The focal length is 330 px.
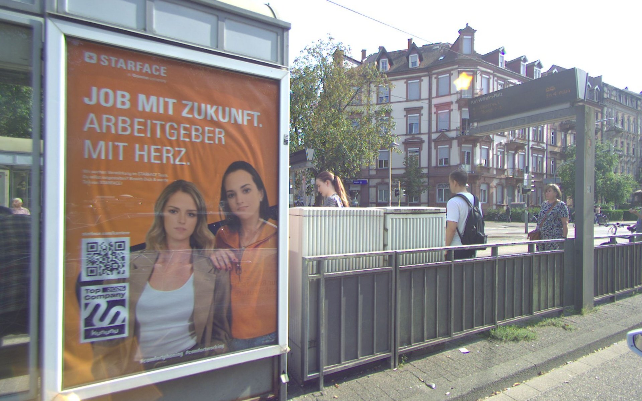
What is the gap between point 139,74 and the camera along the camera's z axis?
183 cm

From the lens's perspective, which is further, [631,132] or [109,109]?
[631,132]

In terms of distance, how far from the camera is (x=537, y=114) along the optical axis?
489 cm

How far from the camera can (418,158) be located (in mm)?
36015

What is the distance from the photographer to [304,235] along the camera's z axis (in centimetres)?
248

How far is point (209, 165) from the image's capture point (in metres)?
2.01

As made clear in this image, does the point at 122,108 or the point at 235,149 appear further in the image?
the point at 235,149

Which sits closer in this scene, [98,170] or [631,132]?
[98,170]

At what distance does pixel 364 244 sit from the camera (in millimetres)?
2752

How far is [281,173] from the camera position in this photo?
2.20m

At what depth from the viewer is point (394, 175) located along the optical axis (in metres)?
37.0

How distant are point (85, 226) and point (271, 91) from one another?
1311 mm

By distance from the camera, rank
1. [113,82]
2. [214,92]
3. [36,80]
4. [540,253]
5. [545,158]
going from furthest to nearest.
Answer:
[545,158]
[540,253]
[214,92]
[113,82]
[36,80]

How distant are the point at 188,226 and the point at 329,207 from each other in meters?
1.48

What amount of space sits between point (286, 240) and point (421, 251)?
125 cm

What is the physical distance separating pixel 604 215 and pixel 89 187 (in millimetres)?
49891

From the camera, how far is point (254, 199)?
2.17m

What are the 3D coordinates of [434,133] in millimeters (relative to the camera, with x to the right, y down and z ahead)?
(11859, -7097, 35193)

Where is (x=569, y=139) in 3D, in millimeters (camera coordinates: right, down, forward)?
(33222, -8280, 44473)

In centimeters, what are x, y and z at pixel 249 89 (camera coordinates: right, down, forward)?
(-48, -71, 214)

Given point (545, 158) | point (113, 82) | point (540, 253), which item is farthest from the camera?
point (545, 158)

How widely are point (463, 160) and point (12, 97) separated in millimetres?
36539

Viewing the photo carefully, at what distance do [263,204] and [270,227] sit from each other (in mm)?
154
